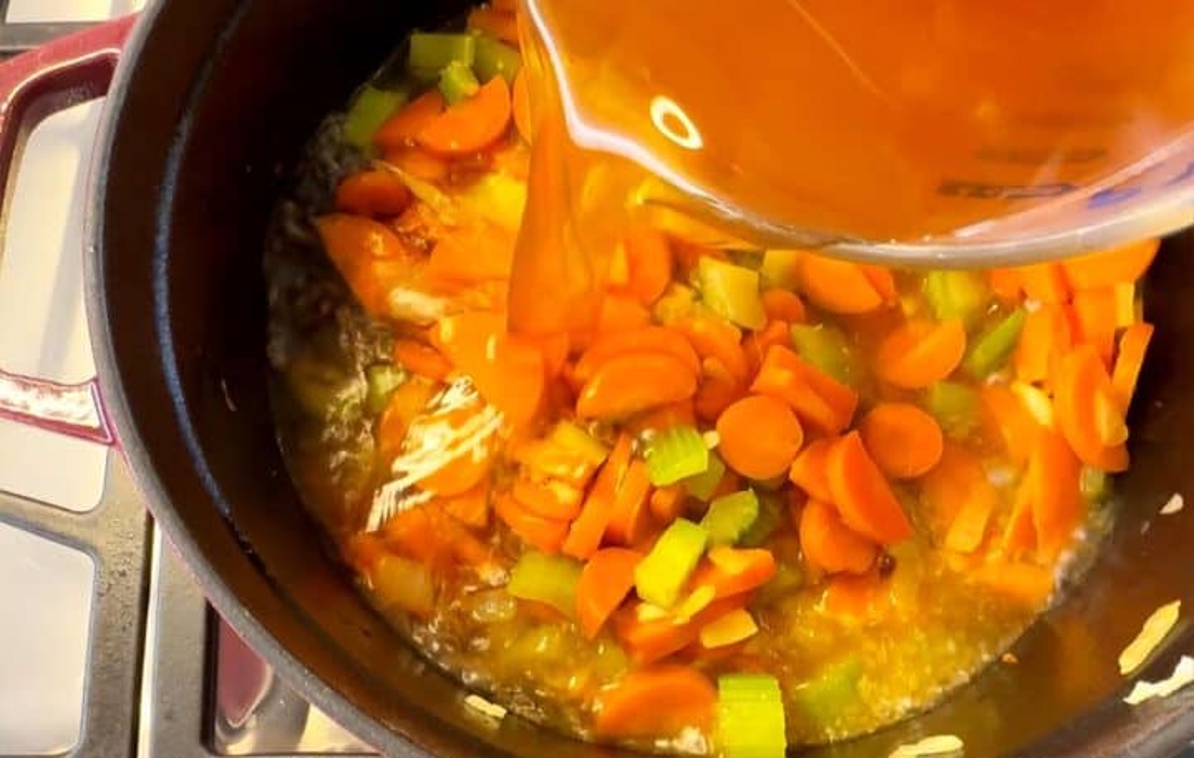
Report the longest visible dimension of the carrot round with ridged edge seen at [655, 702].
27 millimetres.
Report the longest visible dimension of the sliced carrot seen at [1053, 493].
29 millimetres.
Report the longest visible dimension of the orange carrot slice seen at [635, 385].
26 millimetres.
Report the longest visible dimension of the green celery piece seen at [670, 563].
20 millimetres.
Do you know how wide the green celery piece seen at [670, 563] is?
10 millimetres.
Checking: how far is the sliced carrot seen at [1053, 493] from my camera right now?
495 millimetres.
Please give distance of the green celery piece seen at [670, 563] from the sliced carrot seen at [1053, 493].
92 millimetres.
